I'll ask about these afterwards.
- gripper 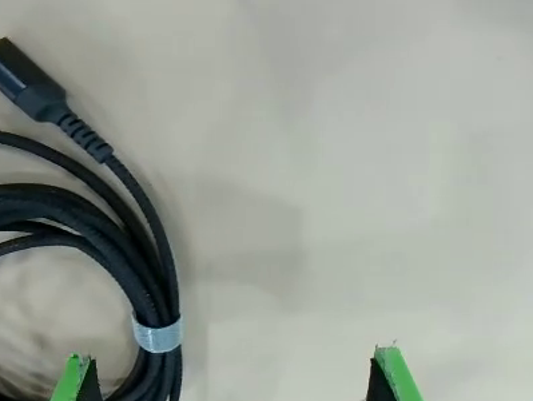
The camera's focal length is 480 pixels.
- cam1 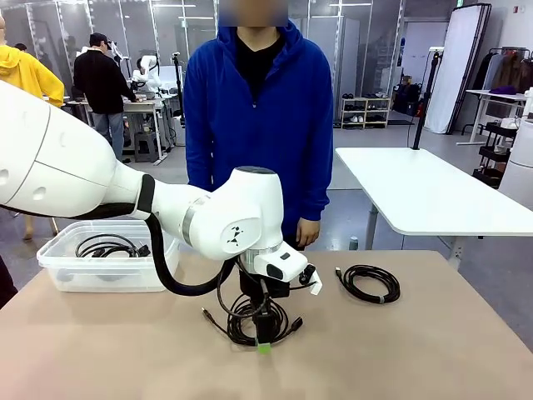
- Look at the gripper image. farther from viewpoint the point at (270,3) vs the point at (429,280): The point at (429,280)
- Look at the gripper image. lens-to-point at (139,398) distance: 0.181 m
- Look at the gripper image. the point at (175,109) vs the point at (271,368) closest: The point at (175,109)
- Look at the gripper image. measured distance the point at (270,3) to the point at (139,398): 0.159 m
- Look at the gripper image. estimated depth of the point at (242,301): 0.189 m
